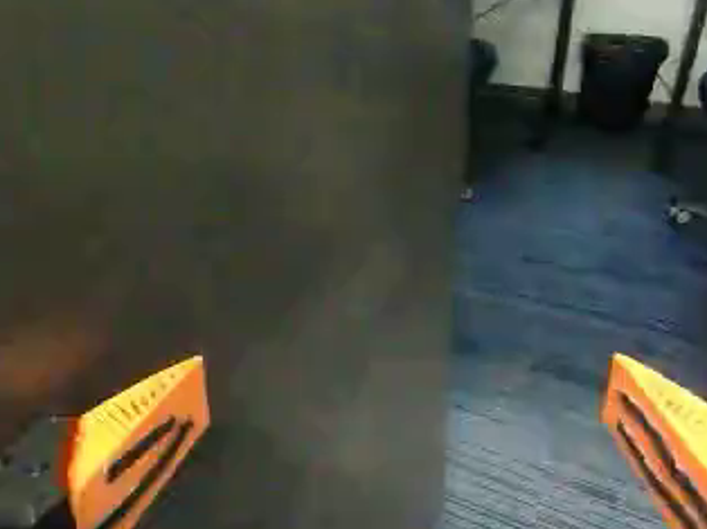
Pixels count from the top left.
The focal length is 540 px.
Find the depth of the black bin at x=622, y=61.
238.8cm
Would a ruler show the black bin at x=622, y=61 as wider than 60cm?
nope
